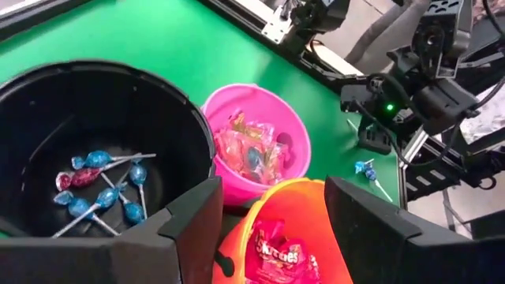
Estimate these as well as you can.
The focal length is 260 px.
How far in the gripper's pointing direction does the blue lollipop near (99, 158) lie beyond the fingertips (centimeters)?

roughly 18.7 centimeters

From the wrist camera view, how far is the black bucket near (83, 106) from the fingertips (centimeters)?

roughly 25.4 centimeters

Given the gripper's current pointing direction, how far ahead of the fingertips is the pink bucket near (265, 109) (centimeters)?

roughly 26.4 centimeters

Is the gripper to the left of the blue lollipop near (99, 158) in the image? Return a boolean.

false

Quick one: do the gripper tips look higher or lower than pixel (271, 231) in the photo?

higher

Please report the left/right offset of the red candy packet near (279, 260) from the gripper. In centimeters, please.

1.8 centimeters right

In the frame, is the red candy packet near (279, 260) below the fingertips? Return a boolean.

true

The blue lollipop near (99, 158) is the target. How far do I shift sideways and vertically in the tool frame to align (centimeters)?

19.9 centimeters left, then 6.6 centimeters down

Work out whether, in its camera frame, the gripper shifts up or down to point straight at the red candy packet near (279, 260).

down

